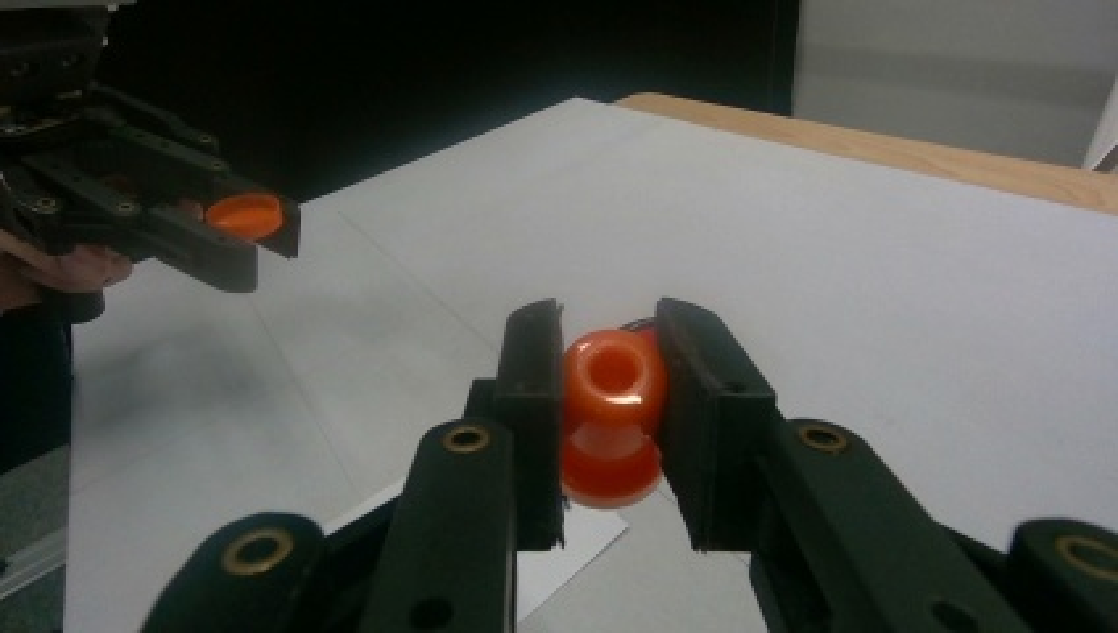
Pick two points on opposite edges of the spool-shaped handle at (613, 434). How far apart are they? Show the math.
Actual size ≈ 2.8 cm
Endpoints: (611, 505), (616, 331)
Size in pixels = √((616 - 611)² + (505 - 331)²) = 174 px
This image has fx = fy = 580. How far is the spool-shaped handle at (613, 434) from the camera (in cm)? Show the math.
Depth = focal length · actual size / size in pixels = 580 · 2.8 / 174 = 9.3 cm
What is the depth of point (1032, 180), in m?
0.383
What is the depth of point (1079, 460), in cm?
19.8
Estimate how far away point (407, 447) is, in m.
0.256
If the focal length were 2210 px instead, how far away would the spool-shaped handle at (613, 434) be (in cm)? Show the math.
Depth = focal length · actual size / size in pixels = 2210 · 2.8 / 174 = 35.6 cm
